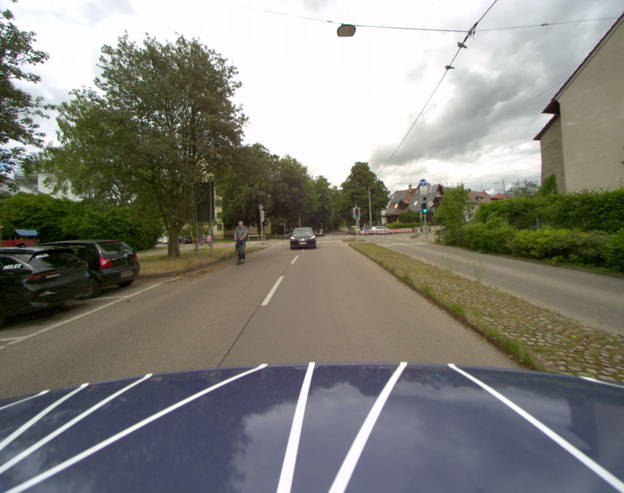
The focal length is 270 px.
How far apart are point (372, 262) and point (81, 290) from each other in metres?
9.25

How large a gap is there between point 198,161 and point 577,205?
16808 millimetres

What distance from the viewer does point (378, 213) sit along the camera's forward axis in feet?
240

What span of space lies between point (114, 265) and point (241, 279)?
3.40 metres

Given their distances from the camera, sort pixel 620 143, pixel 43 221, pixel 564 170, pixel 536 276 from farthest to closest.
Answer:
pixel 43 221, pixel 564 170, pixel 620 143, pixel 536 276

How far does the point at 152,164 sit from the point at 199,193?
222cm

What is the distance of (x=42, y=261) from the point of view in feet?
18.0

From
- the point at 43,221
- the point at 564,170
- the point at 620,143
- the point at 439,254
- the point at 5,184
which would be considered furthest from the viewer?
the point at 43,221

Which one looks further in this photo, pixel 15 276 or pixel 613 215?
pixel 613 215

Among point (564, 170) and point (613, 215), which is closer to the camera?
point (613, 215)

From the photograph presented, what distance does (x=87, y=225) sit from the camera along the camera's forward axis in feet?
60.4

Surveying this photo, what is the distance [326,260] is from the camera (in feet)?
43.0

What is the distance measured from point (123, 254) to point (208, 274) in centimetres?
309

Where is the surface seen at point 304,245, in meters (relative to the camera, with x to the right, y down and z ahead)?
(-0.47, -0.11, 18.12)

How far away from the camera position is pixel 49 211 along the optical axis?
80.3 ft

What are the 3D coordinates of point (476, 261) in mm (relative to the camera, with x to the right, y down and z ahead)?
(6919, 607, 11434)

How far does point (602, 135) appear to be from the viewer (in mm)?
15784

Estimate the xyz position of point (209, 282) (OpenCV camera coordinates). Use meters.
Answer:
(-3.25, 1.13, 8.77)

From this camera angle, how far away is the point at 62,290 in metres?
5.33

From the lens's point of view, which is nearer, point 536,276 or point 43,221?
point 536,276

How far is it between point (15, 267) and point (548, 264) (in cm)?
1407

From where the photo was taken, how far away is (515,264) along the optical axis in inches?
412

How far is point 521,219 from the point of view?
51.0 ft
